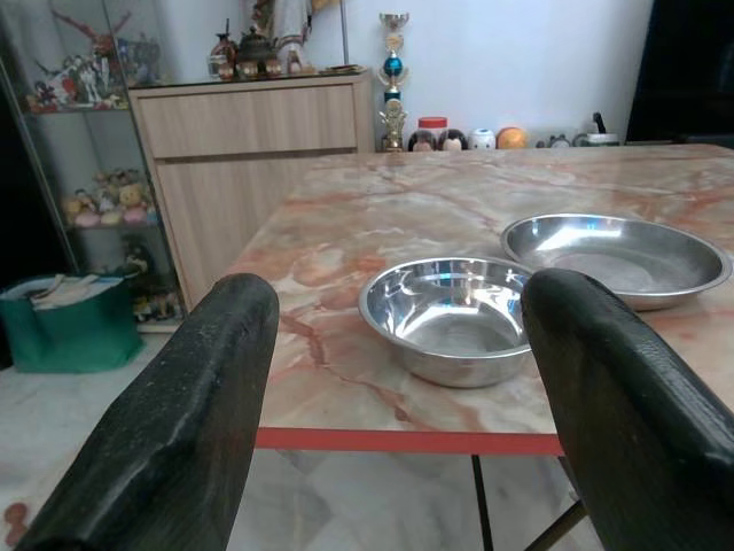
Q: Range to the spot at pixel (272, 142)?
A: 1178 mm
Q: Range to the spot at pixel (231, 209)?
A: 1273 mm
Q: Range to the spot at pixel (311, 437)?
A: 284 mm
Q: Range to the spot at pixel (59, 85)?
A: 1476 mm
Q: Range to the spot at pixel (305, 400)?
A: 309 mm
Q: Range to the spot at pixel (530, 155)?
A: 965 mm
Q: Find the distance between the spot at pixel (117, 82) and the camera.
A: 1476 mm
